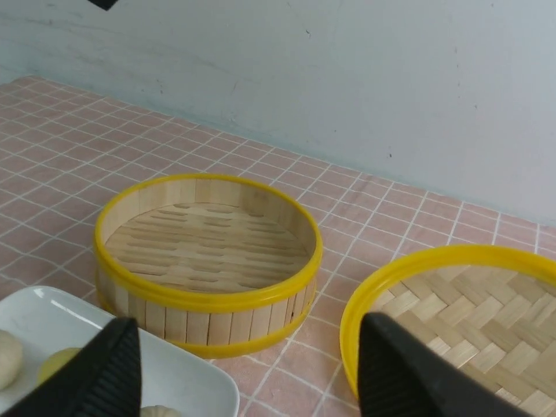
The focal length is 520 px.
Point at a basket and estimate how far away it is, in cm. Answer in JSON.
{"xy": [207, 242], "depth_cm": 57.0}
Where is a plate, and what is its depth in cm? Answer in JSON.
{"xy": [55, 322], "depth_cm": 48.0}
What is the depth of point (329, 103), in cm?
77.4
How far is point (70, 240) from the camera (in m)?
0.598
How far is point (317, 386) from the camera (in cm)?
44.2
